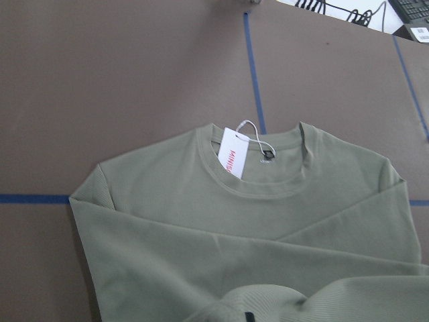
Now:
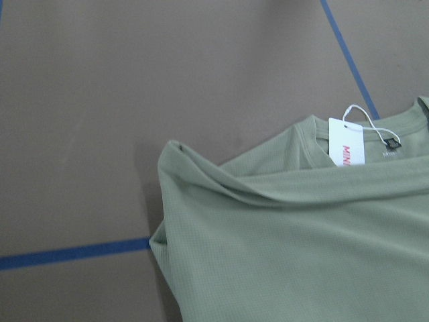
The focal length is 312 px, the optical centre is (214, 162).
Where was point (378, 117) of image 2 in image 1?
[265, 132]
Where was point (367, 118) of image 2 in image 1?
[255, 132]
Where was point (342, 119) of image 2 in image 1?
[235, 129]
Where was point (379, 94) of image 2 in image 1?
[270, 115]
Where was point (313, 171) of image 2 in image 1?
[202, 165]
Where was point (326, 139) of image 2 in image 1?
[219, 143]
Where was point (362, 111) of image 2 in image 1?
[253, 126]
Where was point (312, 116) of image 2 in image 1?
[212, 124]
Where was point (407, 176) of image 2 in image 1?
[273, 179]
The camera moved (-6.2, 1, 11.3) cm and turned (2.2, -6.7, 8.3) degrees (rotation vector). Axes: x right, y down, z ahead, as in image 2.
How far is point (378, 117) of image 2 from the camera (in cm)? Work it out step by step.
Match in image 1: (265, 132)
Lens distortion: small
Without the rotation = (265, 132) rotated by (-2.2, 6.7, -8.3) degrees = (299, 134)
Parallax in x = 299 - 378 = -79 px
Pixels from centre = 299 - 214 = 85 px
Depth = (focal length · move right - pixels from centre · move ahead) / parallax = (312 · (-6.2) - 85 · 11.3) / (-79) = (-1934.4 - 960.5) / (-79) = -2894.9 / (-79) = 36.6 cm
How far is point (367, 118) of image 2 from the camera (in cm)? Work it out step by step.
Match in image 1: (255, 132)
Lens distortion: small
Without the rotation = (255, 132) rotated by (-2.2, 6.7, -8.3) degrees = (289, 135)
Parallax in x = 289 - 367 = -78 px
Pixels from centre = 289 - 214 = 75 px
Depth = (focal length · move right - pixels from centre · move ahead) / parallax = (312 · (-6.2) - 75 · 11.3) / (-78) = (-1934.4 - 847.5) / (-78) = -2781.9 / (-78) = 35.7 cm
